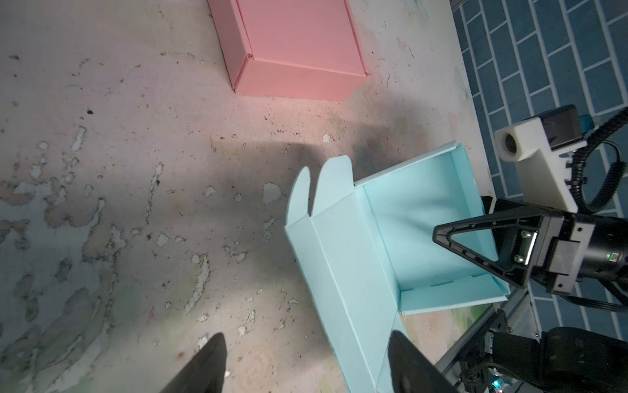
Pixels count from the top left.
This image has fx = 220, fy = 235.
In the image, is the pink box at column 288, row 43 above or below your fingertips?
above
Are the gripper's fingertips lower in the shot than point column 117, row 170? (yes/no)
yes
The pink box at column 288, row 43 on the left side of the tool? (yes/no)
yes
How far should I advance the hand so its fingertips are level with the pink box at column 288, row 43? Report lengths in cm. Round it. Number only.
18
